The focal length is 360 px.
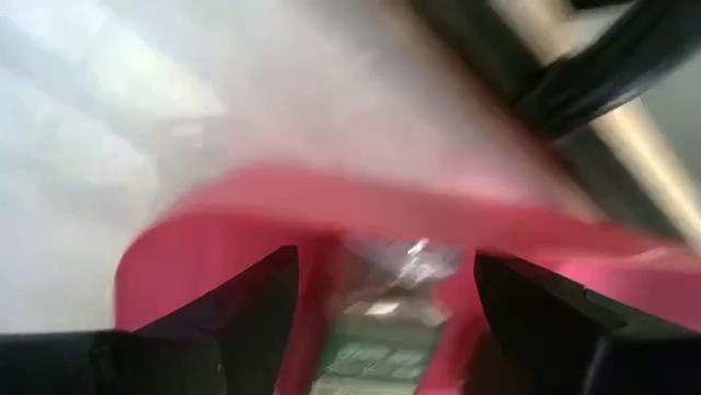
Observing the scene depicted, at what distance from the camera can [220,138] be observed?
0.424 ft

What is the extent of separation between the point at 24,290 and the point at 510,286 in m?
0.170

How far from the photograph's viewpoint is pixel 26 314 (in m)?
0.136

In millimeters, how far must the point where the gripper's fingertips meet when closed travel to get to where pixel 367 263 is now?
12

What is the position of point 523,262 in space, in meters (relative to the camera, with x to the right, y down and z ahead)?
(0.042, 0.016, 0.090)

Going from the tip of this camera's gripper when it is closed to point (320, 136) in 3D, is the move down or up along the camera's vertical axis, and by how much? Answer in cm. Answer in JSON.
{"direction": "up", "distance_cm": 4.2}

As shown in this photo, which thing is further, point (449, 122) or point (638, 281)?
point (638, 281)

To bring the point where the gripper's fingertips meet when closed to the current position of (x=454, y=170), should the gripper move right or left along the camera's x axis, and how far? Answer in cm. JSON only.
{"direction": "right", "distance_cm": 3.1}

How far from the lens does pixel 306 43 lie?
0.408 ft

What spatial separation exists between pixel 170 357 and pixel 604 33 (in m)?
0.155

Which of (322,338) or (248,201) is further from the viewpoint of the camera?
(248,201)

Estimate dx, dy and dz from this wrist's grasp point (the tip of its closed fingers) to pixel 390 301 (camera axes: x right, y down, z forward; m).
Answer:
(0.001, 0.015, 0.008)

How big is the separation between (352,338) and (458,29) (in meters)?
0.114

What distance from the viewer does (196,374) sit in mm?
51

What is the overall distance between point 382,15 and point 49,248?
149mm

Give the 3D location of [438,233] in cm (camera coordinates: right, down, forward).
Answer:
(3.5, 1.5, 15.1)

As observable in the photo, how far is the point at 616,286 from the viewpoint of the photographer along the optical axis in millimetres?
187

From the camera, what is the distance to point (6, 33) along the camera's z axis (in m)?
0.107

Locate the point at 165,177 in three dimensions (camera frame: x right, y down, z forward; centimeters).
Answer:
(-7.0, -0.8, 13.0)

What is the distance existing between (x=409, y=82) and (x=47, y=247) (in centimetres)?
14.8

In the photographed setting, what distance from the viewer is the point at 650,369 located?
5.0 cm

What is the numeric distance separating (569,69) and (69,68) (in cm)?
16.8

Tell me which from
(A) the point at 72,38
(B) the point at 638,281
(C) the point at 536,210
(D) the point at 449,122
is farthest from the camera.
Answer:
(B) the point at 638,281

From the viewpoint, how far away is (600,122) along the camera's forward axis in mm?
141

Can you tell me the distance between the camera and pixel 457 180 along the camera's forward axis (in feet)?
0.505

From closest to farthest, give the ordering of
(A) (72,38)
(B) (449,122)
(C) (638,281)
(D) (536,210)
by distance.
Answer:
(A) (72,38)
(B) (449,122)
(D) (536,210)
(C) (638,281)
